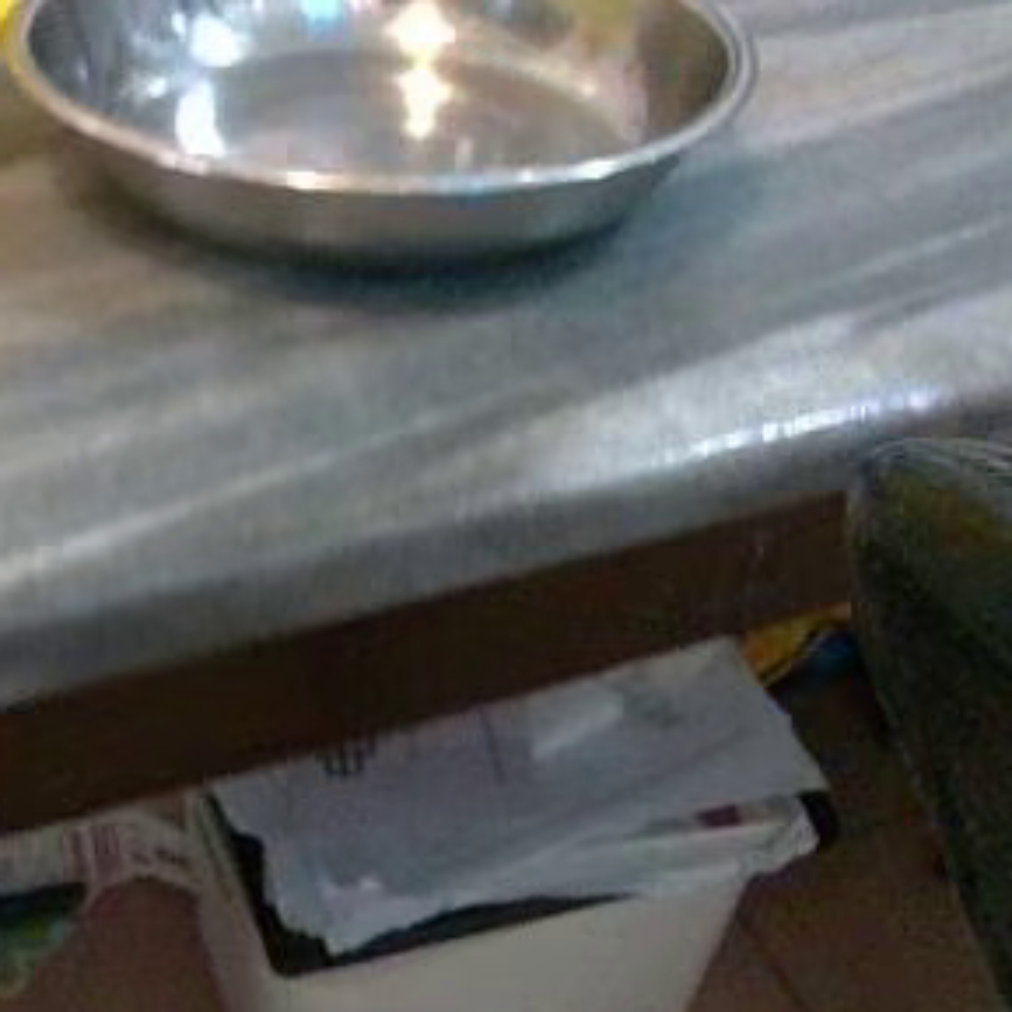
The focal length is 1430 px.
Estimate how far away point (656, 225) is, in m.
0.305
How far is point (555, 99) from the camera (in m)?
0.340
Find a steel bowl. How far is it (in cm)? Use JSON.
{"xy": [376, 71], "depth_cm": 35.1}
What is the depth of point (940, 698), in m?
0.088
